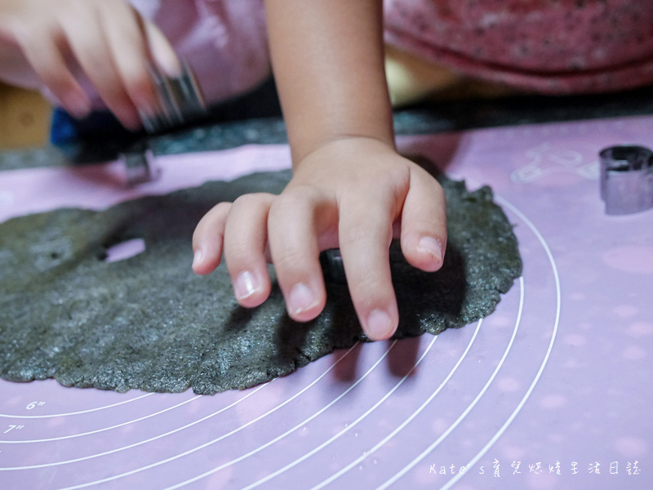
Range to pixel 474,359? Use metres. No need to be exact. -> 0.32 metres
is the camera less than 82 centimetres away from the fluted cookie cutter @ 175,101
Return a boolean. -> true
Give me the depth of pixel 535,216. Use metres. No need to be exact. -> 0.40 metres
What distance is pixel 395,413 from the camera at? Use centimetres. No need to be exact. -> 30 centimetres
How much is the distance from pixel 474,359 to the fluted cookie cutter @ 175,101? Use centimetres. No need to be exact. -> 19 centimetres
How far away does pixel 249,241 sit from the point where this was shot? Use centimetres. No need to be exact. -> 32 centimetres
